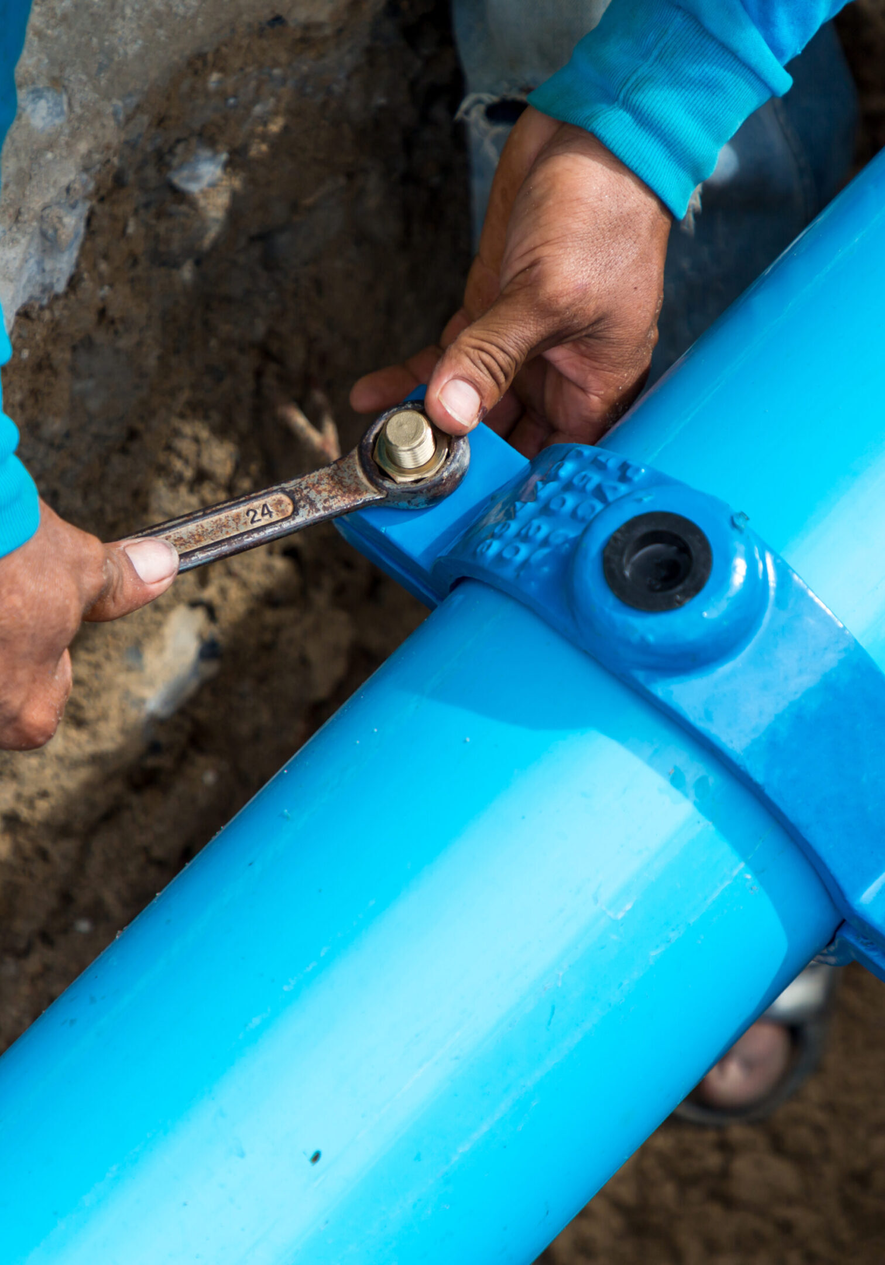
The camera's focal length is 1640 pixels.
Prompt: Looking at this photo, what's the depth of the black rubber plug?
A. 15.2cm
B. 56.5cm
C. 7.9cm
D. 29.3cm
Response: B.

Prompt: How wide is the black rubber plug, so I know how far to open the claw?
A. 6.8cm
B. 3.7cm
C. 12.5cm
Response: B.

